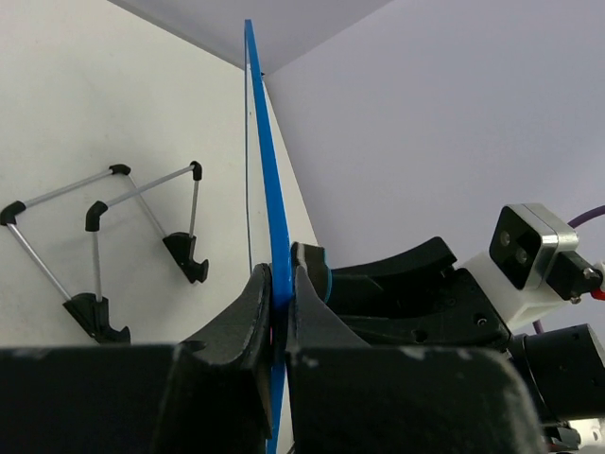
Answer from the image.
am i right that point [407, 267] is further from camera than point [575, 179]
Answer yes or no. -> no
Compute the depth of point [42, 127] in camera coordinates. In inches, please. Reply in plain English. -> Maybe 14.9 inches.
From this vantage point, how far off is point [217, 373]? In inches, please. Reply in plain English. -> It's roughly 1.7 inches from the lens.
How far is point [121, 275] from where the picture was taken? In inches, please. Reply in plain English. -> About 16.0 inches from the camera.
I want the depth gap: how far behind point [56, 209] is point [411, 213]? In inches, please. Reply in plain English. -> It's 17.8 inches farther away.
How far do you reckon point [42, 127] is from point [407, 267]? In inches, please. Reply in plain English. -> The distance is about 15.2 inches.
